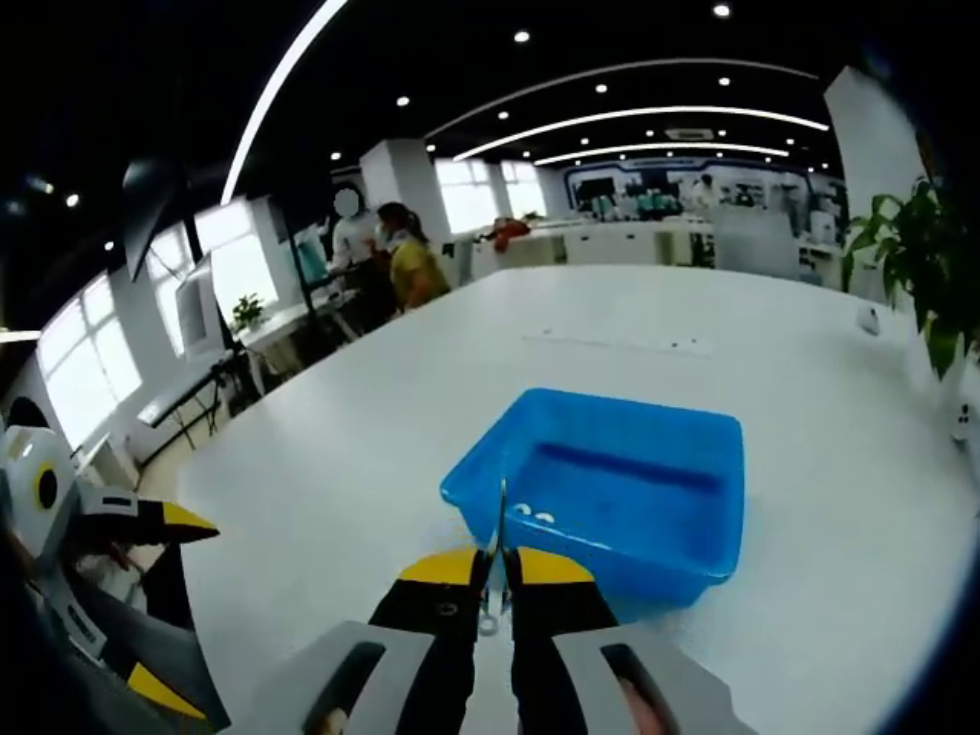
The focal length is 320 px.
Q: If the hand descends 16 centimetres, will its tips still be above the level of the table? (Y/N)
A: N
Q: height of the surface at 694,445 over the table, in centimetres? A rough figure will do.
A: Roughly 3 centimetres
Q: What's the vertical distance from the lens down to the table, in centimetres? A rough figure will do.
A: Roughly 18 centimetres
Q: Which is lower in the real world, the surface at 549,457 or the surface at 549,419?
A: The surface at 549,457
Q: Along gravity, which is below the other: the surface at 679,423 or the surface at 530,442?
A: The surface at 530,442
